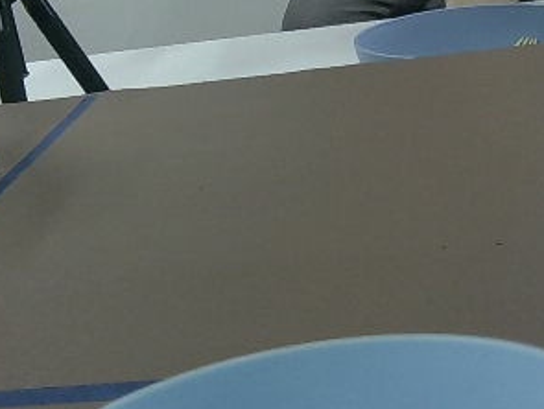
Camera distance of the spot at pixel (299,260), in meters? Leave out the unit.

0.355

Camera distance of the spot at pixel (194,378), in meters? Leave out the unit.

0.184

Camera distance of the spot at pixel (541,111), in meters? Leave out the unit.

0.486

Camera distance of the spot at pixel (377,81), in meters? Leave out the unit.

0.591

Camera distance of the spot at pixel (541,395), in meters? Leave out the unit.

0.170

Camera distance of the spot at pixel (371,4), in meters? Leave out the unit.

1.368

